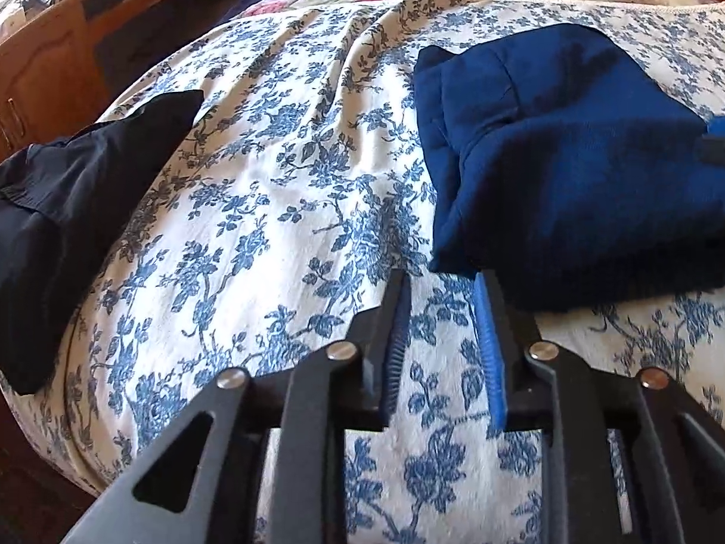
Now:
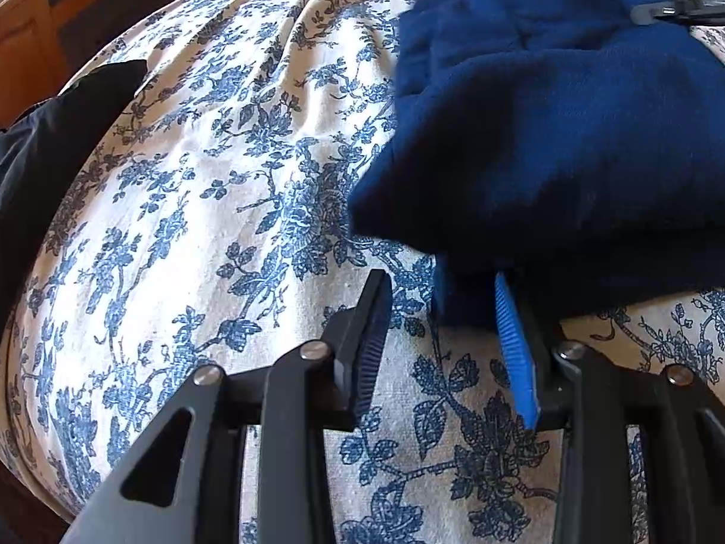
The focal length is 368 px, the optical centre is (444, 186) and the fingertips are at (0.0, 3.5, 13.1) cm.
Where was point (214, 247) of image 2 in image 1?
[298, 261]
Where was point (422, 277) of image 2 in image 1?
[465, 285]
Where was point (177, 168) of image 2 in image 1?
[249, 194]
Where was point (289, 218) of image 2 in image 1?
[360, 239]
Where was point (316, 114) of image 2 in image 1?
[370, 154]
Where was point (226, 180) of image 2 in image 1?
[298, 207]
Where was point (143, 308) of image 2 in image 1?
[233, 307]
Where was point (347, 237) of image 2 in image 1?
[407, 255]
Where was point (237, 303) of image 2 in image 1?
[322, 303]
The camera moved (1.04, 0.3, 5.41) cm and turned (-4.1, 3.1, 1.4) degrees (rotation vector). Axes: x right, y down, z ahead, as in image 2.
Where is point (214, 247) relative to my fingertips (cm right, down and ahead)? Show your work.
Match in image 1: (298, 261)
Lens distortion: too large to triangulate
Depth by eye ~ 14.6 cm
Right of the camera ~ -10.8 cm
Down from the camera ~ 2.9 cm
Offset = (right, down, depth) - fingertips = (-10.8, 2.9, 14.6) - (0.0, 3.5, 13.1) = (-10.8, -0.6, 1.5) cm
Between the fingers? no
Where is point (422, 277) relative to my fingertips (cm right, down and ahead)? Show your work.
Match in image 1: (465, 285)
Lens distortion: small
Corrected for the turn = (465, 285) rotated by (4.1, -3.1, -1.4) degrees = (447, 257)
Disparity in x = 447 - 422 = 25 px
Pixels from centre = 447 - 444 = 3 px
Depth = (focal length * move right - pixels from centre * move ahead) / disparity = (368 * 1.04 - 3 * 5.41) / 25 = (382.72 - 16.23) / 25 = 366.49 / 25 = 14.7 cm
Right of the camera = (x - centre x) * depth / focal length = (422 - 444) * 14.7 / 368 = -0.9 cm
Down from the camera = (y - centre y) * depth / focal length = (277 - 186) * 14.7 / 368 = 3.6 cm
Offset = (right, down, depth) - fingertips = (-0.9, 3.6, 14.7) - (0.0, 3.5, 13.1) = (-0.9, 0.1, 1.6) cm
Between the fingers? no
